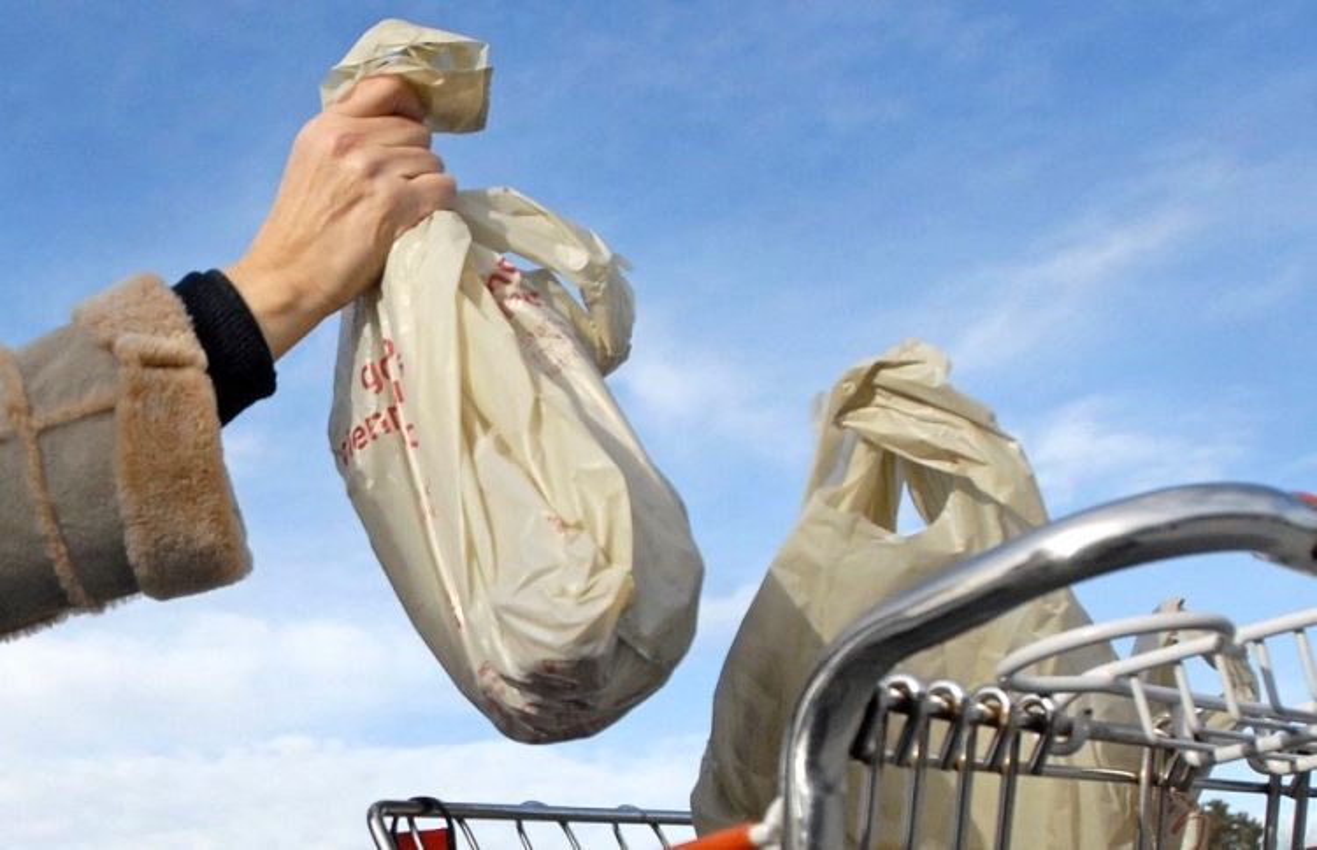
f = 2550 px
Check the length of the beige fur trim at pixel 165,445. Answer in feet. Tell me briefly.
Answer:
I'd say 0.5 feet.
